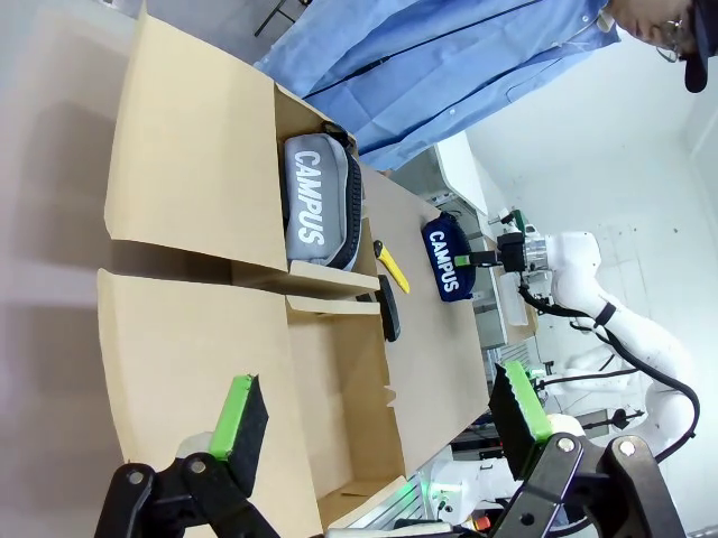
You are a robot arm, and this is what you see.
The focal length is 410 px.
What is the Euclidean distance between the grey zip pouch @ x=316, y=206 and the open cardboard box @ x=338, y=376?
Roughly 245 mm.
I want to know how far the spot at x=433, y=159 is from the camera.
Depth: 1495 mm.
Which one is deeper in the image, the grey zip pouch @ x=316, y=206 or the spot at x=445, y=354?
The spot at x=445, y=354 is the more distant one.
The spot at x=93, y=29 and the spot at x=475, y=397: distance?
approx 1112 mm
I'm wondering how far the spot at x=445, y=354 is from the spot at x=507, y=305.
1345 mm or so.
